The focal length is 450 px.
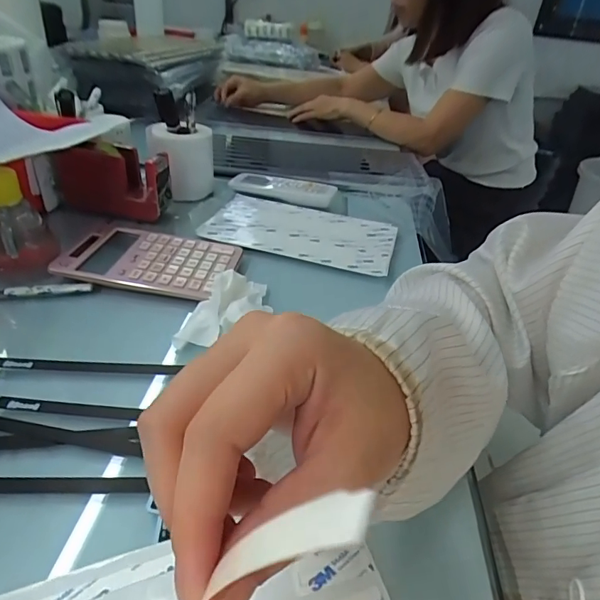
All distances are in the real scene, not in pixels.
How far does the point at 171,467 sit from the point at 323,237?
1.510ft

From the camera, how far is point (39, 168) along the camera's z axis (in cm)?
56.3

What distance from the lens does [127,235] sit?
1.749ft

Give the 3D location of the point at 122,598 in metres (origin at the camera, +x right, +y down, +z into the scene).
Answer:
(-0.083, 0.140, 0.214)

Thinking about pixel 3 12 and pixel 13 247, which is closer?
pixel 13 247

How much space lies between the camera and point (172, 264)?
1.564 feet

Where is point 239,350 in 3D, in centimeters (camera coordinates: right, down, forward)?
(-2.1, 1.7, 15.4)

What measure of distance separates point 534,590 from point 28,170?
634 millimetres

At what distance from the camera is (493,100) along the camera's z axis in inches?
35.43

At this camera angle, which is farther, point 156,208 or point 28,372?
point 156,208

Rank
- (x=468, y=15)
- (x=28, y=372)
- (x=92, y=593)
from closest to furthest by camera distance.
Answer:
1. (x=92, y=593)
2. (x=28, y=372)
3. (x=468, y=15)

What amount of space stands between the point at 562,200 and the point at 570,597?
203.2cm

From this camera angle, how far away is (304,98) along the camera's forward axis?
113.0 cm

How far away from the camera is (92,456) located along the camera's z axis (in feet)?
0.998

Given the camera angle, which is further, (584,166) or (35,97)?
(584,166)

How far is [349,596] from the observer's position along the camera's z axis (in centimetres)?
19.4

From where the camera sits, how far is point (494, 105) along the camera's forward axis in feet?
2.989

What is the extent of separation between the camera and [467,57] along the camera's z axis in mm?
845

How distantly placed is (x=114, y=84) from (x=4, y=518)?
40.70 inches

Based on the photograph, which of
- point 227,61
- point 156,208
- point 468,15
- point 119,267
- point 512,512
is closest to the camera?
point 512,512

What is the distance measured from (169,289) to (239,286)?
80 mm

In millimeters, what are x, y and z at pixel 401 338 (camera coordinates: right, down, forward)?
(42, 16, 186)

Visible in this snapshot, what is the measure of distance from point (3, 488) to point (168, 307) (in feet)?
0.693
